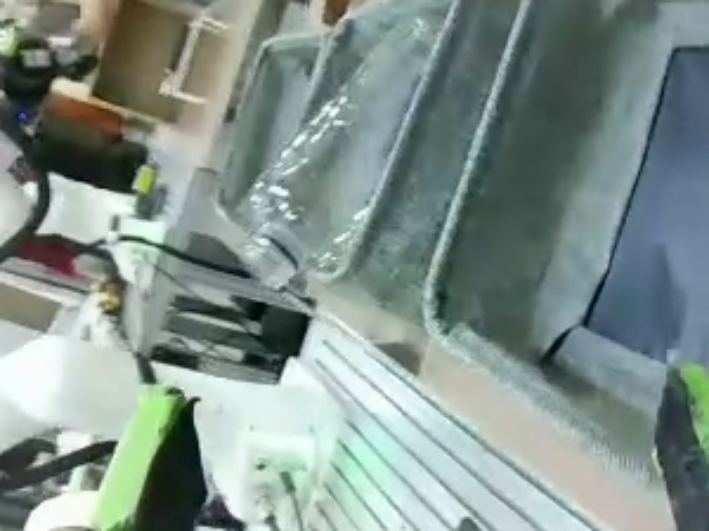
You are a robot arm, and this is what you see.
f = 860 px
Note to self: check how much farther point 244,484 is from the camera than point 289,189. (Unit: centimeters) No need to be exact. Answer: 52 cm
What's the camera depth reading for point 577,60 (centimeters)? No need to be exact. Answer: 45 cm
Is point 173,171 more in the foreground than point 320,435? Answer: No
Would point 644,385 be more than 100 cm from the camera in this shot? Answer: No
Guess how far point 355,456 is from the lens. (Unit: centimeters) No need to be exact. Answer: 100 cm
